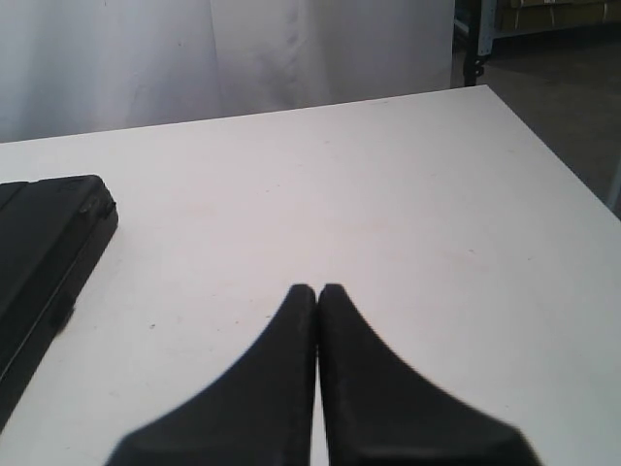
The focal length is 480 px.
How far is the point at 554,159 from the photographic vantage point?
0.491 m

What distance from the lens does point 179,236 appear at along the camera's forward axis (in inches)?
17.80

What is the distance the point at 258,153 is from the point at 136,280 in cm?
22.6

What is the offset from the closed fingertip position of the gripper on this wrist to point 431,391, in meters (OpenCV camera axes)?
(0.016, -0.008, -0.050)

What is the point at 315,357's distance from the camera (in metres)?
0.102

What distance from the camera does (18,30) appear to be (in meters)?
0.751

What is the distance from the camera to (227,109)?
0.822 metres

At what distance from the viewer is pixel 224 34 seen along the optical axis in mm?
751

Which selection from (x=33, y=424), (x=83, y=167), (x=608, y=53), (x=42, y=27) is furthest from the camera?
(x=608, y=53)

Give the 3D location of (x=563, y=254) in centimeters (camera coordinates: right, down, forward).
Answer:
(19.9, 3.3, 37.8)

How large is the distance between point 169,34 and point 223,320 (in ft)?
1.835

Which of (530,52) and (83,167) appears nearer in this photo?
(83,167)

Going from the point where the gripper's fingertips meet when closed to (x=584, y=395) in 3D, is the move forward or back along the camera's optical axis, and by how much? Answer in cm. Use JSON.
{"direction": "forward", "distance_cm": 16.2}

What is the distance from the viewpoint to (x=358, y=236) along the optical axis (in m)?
0.424

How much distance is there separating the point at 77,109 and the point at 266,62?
33.3 cm

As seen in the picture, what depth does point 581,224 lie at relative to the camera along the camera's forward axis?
0.405m

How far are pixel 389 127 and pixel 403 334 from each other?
0.322 meters

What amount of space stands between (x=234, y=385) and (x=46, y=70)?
86.1 centimetres

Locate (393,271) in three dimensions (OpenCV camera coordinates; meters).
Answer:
(0.067, 0.046, 0.383)

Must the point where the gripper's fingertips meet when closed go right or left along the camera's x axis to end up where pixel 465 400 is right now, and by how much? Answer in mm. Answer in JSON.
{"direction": "right", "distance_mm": 91}

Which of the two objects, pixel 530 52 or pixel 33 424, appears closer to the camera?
pixel 33 424

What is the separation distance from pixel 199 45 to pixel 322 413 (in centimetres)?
74.8

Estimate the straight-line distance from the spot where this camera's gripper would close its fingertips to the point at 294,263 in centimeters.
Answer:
28.4

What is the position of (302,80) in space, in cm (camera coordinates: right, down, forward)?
(-1.2, -21.8, 78.5)

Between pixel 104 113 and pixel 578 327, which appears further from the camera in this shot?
pixel 104 113

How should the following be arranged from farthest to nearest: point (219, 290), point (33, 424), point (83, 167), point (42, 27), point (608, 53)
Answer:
point (608, 53) → point (42, 27) → point (83, 167) → point (219, 290) → point (33, 424)

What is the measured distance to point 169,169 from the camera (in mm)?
561
